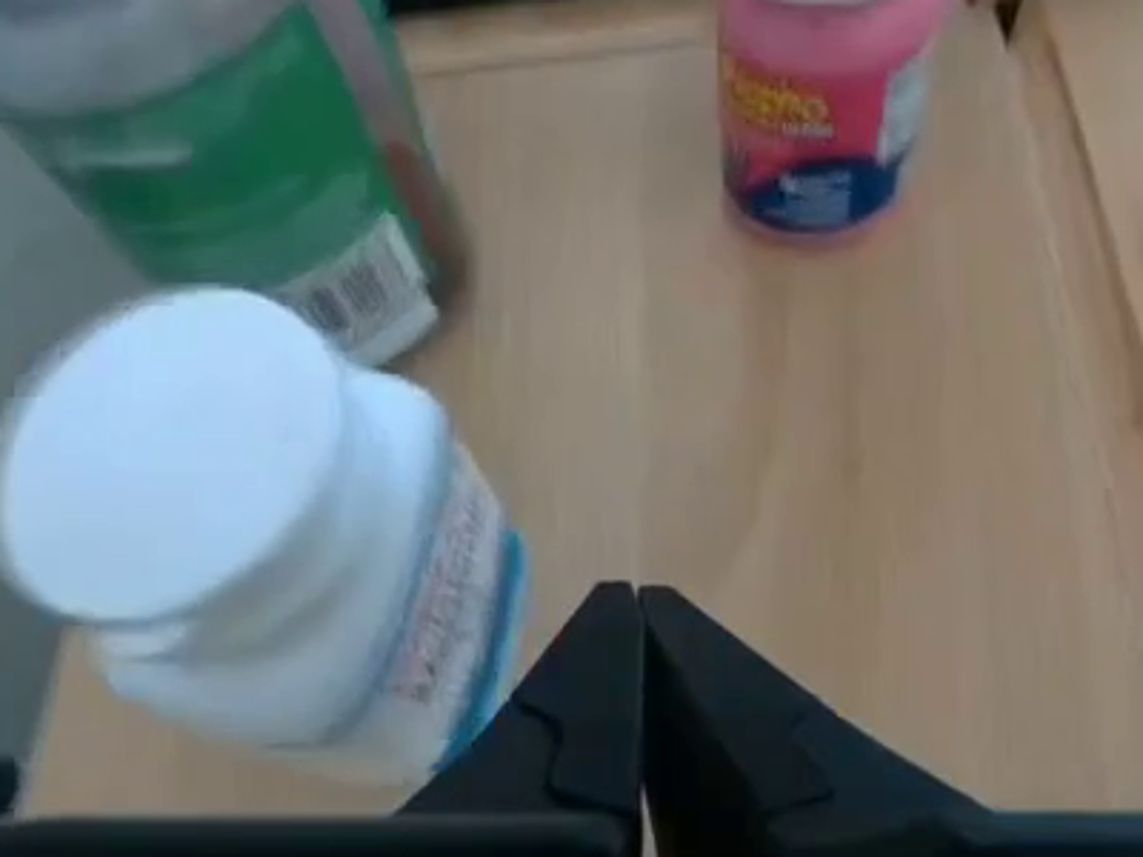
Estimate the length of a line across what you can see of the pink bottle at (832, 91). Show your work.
Real size: about 3.6 cm
Opposite edges: (721, 91), (927, 91)
Apparent size = 927 - 721 = 206 px
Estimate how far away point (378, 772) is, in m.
0.132
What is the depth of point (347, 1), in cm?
13.9
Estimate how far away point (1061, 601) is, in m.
0.151
